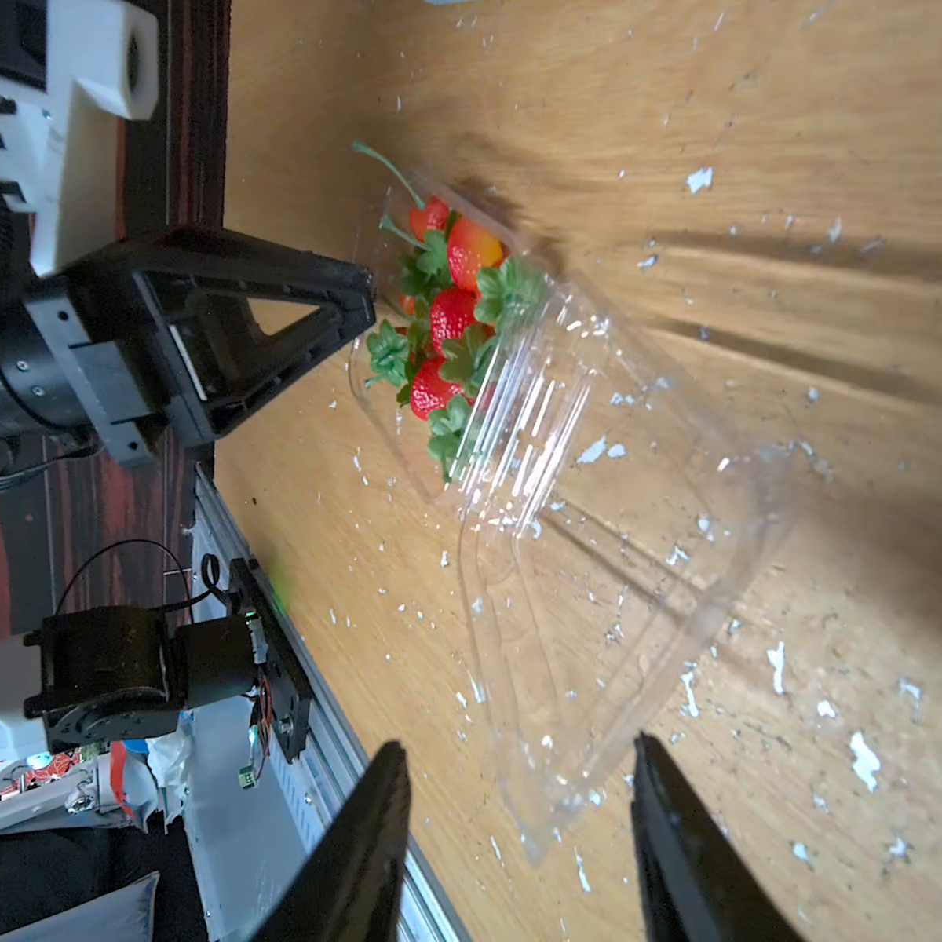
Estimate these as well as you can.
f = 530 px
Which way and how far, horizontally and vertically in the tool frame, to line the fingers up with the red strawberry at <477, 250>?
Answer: 0.9 centimeters to the left; 6.9 centimeters up.
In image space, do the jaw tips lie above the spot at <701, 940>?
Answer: Yes.
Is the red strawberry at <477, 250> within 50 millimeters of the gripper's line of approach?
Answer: No.
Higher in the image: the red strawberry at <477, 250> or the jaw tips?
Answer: The red strawberry at <477, 250>.
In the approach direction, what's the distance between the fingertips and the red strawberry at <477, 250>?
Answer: 14.0 centimeters.
